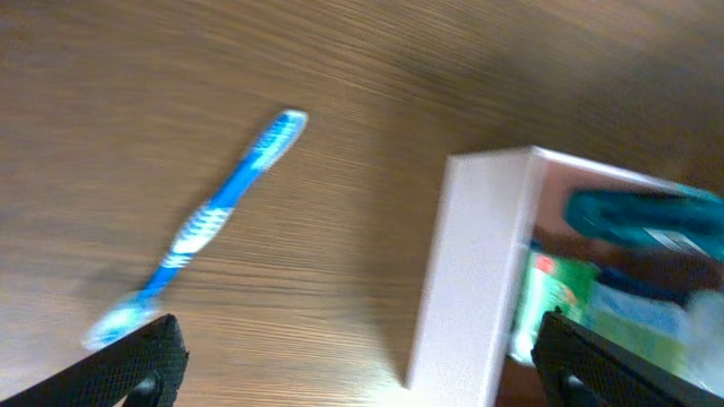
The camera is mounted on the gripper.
Operator: Along the direction of approach, how far does the toothbrush lie ahead of the tips (mm)? Roughly is fine. Digits only.
Robot: 109
Operator: Is the toothbrush leftward or rightward of the gripper?
Robot: left
